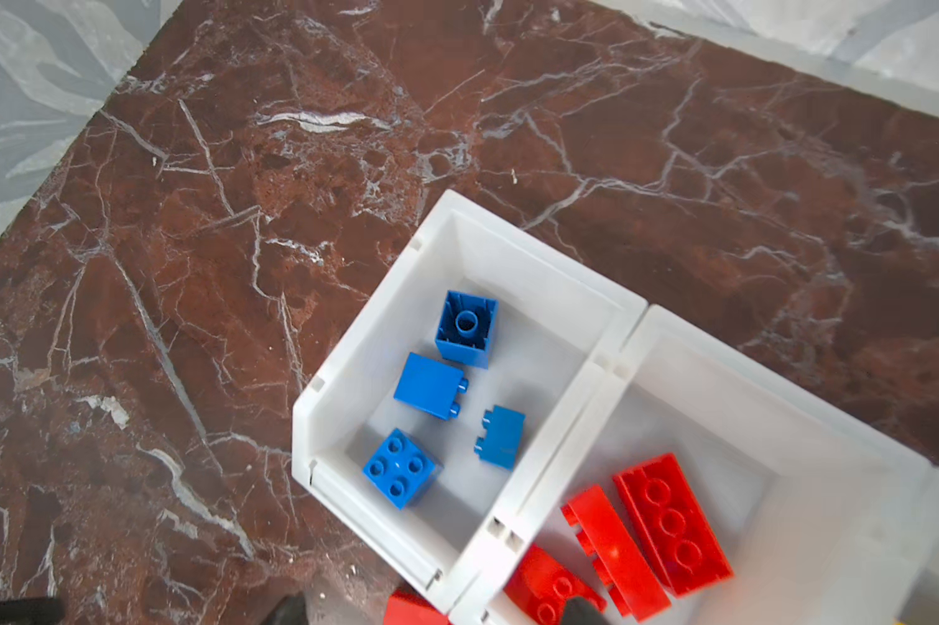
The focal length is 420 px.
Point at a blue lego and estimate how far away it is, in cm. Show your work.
Position in the image: (470, 312)
Endpoints: (439, 323), (492, 335)
Size in the image = √((492 - 439)² + (335 - 323)²) = 54 px
Physical size ≈ 3.4 cm
Distance = focal length × physical size / size in the image = 420 × 3.4 / 54 = 26.4 cm
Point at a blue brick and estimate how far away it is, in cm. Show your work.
Position in the image: (400, 469)
Endpoints: (378, 449), (422, 489)
Size in the image = √((422 - 378)² + (489 - 449)²) = 59 px
Physical size ≈ 3.4 cm
Distance = focal length × physical size / size in the image = 420 × 3.4 / 59 = 24.2 cm
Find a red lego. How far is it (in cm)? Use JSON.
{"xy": [681, 547], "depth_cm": 22.6}
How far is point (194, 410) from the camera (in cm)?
32.1
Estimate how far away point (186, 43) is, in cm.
41.2
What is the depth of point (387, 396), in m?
0.295
